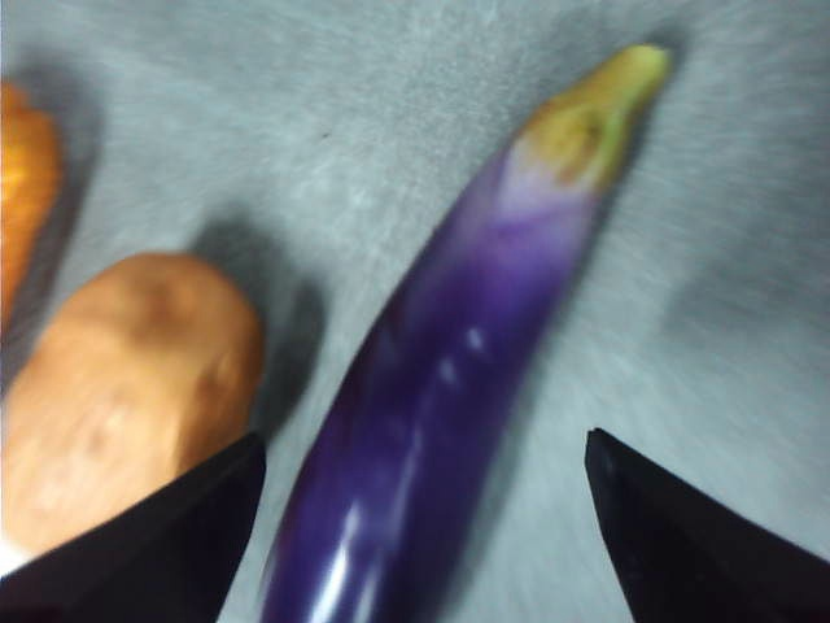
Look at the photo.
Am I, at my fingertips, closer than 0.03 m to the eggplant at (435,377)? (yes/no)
Yes.
